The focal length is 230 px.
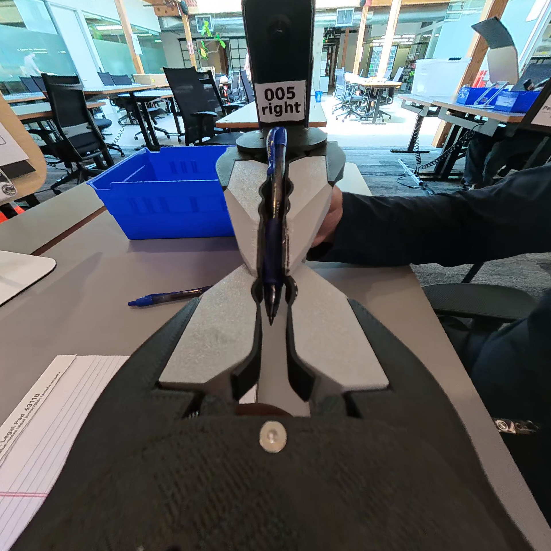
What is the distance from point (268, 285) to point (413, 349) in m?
0.202

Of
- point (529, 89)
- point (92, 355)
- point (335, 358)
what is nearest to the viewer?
point (335, 358)

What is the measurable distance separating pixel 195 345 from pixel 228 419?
0.029 meters

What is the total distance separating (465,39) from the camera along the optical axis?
11.912 ft

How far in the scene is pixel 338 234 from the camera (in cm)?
28.7

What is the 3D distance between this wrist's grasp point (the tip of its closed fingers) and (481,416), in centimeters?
21.7

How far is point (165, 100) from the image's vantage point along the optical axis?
16.324ft

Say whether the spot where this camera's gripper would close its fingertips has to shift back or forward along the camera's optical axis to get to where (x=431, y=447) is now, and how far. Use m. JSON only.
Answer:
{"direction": "back", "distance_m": 0.101}

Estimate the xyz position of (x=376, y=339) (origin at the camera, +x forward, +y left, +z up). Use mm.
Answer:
(77, -34, -22)

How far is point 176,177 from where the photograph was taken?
1.698 ft

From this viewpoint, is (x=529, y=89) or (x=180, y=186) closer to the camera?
(x=180, y=186)

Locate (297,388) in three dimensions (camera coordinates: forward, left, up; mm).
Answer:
(76, -7, -37)

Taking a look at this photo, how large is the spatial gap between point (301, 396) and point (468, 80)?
4.694 m

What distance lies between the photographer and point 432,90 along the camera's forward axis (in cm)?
283.9

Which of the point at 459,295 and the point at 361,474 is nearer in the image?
the point at 361,474

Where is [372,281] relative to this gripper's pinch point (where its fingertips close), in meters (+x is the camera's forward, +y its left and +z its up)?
(0.162, -0.133, -0.023)

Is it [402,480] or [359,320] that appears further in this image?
[359,320]

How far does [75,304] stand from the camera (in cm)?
29.2

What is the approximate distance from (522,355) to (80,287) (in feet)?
1.910

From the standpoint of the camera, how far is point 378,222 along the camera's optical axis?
28.9cm

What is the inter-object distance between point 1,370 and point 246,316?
30.5 centimetres

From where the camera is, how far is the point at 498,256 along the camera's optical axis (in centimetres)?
31.3

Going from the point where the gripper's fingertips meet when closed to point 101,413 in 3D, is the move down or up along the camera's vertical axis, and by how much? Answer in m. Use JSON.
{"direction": "down", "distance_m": 0.049}

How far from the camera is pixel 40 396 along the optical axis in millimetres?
207

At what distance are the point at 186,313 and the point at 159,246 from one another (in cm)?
34.7

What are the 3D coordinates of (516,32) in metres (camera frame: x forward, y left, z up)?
(3.368, -3.518, 3.535)

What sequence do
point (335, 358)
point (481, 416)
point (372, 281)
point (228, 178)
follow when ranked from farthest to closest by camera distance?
point (372, 281), point (481, 416), point (228, 178), point (335, 358)
